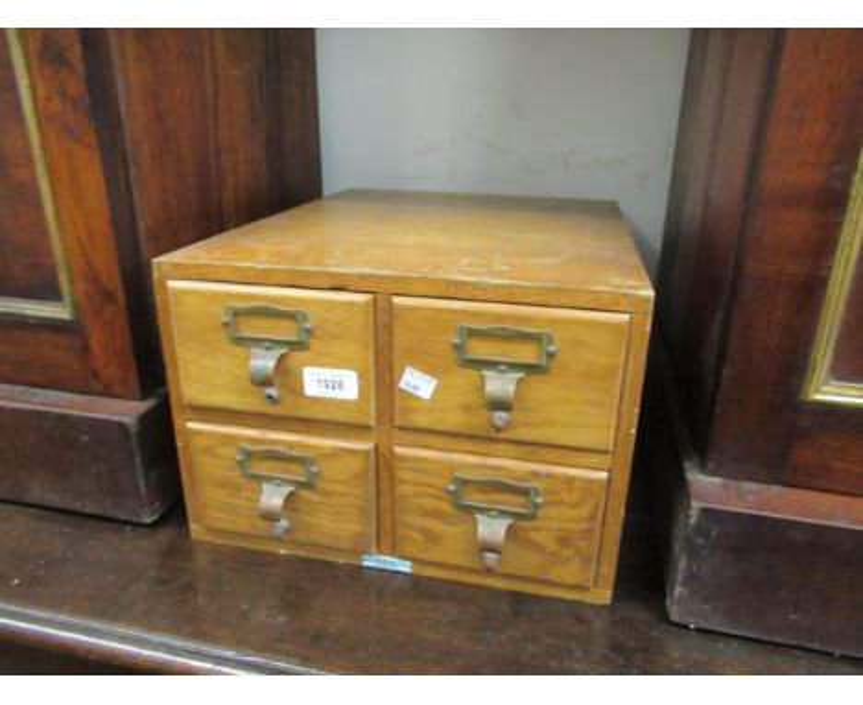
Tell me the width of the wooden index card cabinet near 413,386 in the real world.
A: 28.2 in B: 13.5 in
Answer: B
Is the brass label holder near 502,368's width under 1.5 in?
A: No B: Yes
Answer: A
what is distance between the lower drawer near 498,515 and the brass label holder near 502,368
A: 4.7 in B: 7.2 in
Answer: A
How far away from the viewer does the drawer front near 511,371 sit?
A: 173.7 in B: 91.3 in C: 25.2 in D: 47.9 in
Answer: C
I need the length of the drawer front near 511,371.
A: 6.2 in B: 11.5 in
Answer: A
